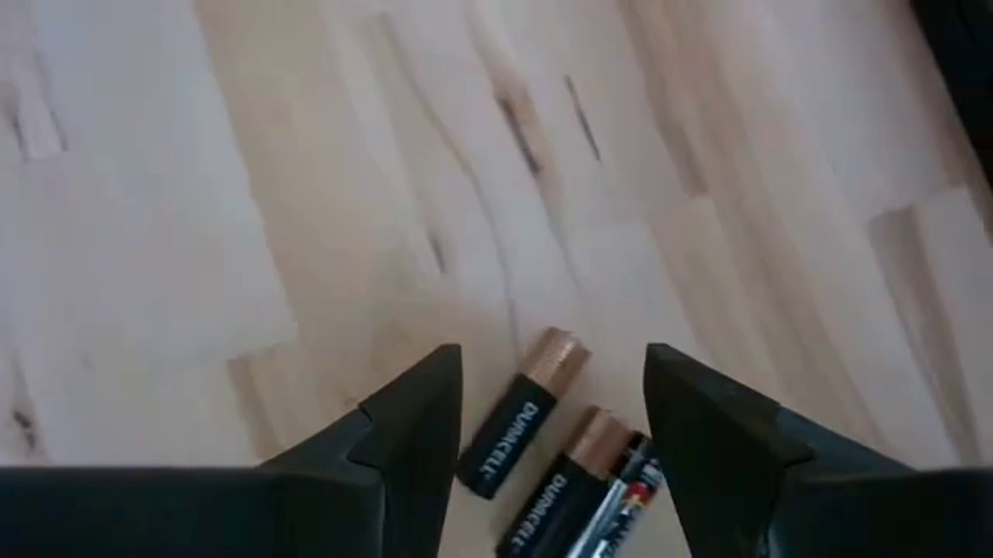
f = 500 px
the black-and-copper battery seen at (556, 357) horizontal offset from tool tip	0.004 m to the right.
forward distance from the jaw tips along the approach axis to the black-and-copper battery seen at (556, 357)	0.027 m.
